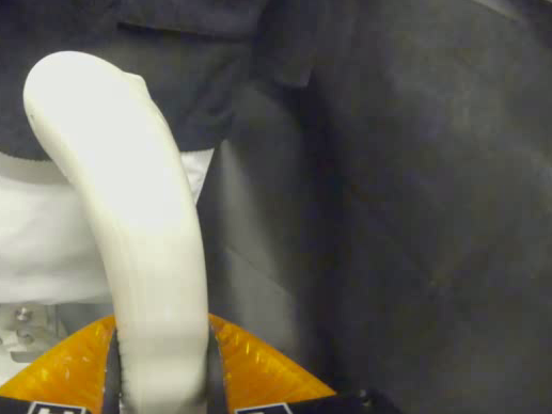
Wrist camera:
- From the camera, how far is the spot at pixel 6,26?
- Somewhere near 9.2 centimeters.
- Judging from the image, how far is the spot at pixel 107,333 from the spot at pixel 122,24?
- Roughly 15.3 centimeters.
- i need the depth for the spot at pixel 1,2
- That's 8.4 centimeters.
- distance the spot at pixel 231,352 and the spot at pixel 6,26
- Close to 17.8 centimeters.
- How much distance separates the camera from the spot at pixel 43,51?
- 10.8 centimeters or so.
